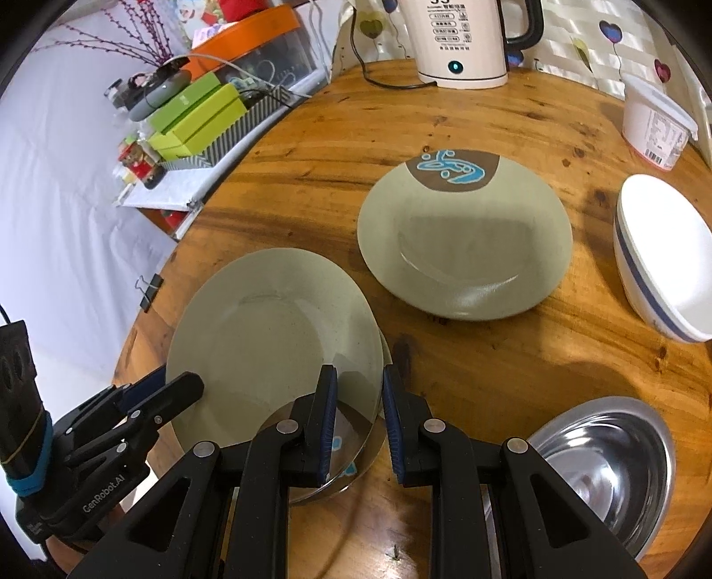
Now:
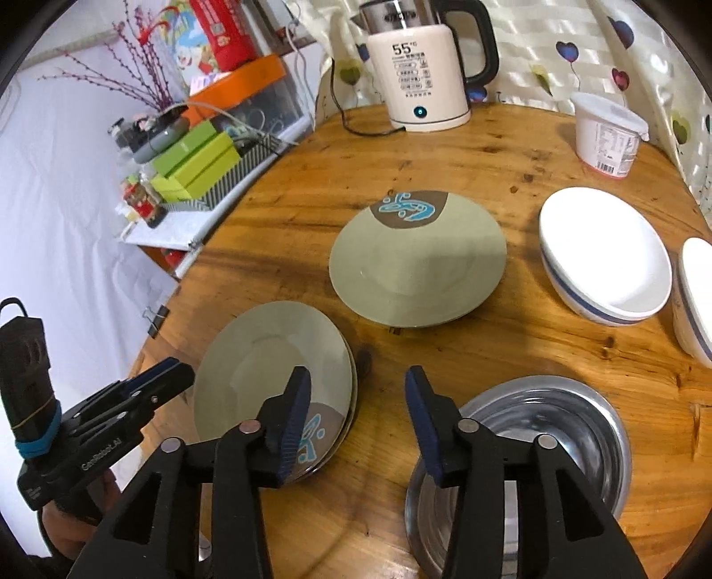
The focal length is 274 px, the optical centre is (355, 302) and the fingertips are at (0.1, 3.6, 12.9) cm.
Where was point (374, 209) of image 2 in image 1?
[411, 165]
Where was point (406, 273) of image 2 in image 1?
[455, 248]
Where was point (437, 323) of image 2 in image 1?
[497, 316]
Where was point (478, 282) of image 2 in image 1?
[542, 269]
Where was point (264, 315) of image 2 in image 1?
[273, 291]
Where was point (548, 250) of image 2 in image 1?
[629, 238]
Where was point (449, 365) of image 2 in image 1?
[503, 367]
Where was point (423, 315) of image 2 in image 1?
[477, 304]
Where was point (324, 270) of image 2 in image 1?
[348, 235]
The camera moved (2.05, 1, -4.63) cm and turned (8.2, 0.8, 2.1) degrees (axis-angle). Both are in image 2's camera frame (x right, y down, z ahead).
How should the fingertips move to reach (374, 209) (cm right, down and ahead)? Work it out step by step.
In image 1: (411, 165)
Lens distortion: too large to triangulate
Depth: about 26.1 cm
Right of the camera: about 1.9 cm
Down from the camera: about -9.3 cm
Offset = (right, down, depth) - fingertips = (1.9, -9.3, 26.1) - (0.1, 3.6, 12.9) = (1.8, -12.9, 13.2) cm
Is that point where the fingertips would close? no
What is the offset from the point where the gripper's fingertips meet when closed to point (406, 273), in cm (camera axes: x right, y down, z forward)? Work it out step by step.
In image 1: (455, 248)
Lens distortion: too large to triangulate
Depth: about 22.3 cm
Right of the camera = (x - centre x) * depth / focal length = (406 - 355) * 22.3 / 274 = 4.2 cm
Down from the camera = (y - centre y) * depth / focal length = (273 - 302) * 22.3 / 274 = -2.4 cm
Offset = (right, down, depth) - fingertips = (4.2, -2.4, 22.3) - (0.1, 3.6, 12.9) = (4.1, -6.0, 9.4) cm
Is that point where the fingertips would close? no
